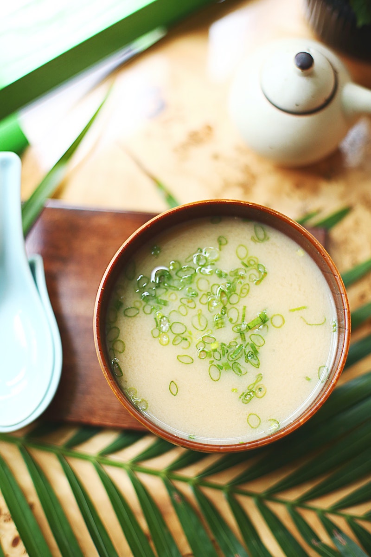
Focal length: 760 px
Quick one: depth of the ceramic soup bowl located at <220, 325>?
=> 37.4 cm.
Camera-to-dark wooden object located at <75, 301> range?
=> 40.8 cm.
what is distance of the brown rim of bowl located at <240, 212> to the camera
=> 37.7 cm.
I'm checking: the teapot lid further than 93 cm from the camera?
=> No.
From this vantage point, how far off is pixel <315, 274>?
=> 37.6 cm.
Pixel <344, 9> — depth?
=> 42.2 cm.
Calculate the distance from pixel <315, 274> to the dark wooden object located at <75, 301>.
=> 12.9 cm.
